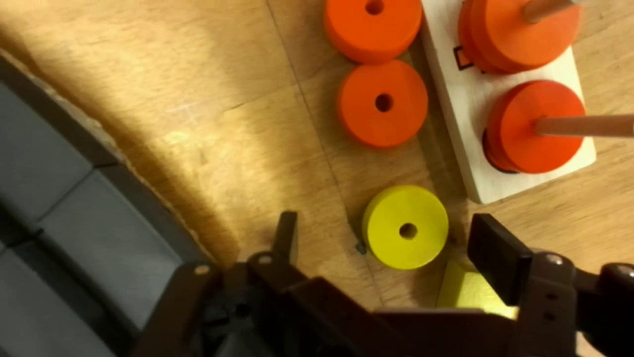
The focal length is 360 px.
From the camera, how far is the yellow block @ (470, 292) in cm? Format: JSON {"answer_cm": 15.3}
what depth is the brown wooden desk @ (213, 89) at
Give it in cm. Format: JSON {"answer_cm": 15.2}
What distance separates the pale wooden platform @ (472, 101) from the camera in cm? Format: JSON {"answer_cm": 14.8}
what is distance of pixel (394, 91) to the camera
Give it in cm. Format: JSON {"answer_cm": 14.7}
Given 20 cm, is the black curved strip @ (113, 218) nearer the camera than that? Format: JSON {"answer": true}
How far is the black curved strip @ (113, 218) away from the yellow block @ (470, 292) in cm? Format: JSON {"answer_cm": 14.0}
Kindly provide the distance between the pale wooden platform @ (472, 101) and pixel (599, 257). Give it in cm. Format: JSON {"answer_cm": 10.4}
